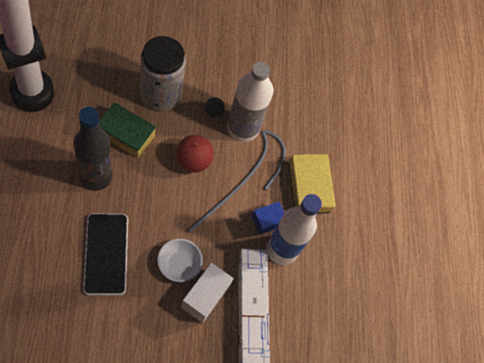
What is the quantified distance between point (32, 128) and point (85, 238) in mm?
240

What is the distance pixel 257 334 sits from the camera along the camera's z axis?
3.809 feet

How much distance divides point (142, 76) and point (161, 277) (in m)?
0.367

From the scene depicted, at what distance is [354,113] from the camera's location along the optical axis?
1409 millimetres

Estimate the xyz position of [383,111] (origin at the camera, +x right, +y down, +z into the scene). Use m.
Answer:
(0.292, -0.144, 1.422)

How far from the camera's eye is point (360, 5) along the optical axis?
1.524 meters

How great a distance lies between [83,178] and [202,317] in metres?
0.323

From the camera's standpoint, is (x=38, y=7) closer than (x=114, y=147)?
No

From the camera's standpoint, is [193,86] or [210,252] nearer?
[210,252]

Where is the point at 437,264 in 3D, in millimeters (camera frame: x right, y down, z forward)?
(369, 156, 1302)

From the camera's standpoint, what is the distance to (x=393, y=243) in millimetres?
1306

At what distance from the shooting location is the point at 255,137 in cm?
134.9

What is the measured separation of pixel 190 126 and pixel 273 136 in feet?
0.539

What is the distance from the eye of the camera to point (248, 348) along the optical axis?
1150 mm

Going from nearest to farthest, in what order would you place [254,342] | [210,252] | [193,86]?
[254,342], [210,252], [193,86]

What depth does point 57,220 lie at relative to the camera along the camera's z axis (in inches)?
48.39

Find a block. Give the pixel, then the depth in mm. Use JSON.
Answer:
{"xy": [267, 217], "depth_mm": 1251}

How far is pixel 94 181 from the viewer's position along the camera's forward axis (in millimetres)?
1221

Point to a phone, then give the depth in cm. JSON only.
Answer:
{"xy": [106, 255], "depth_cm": 120.8}
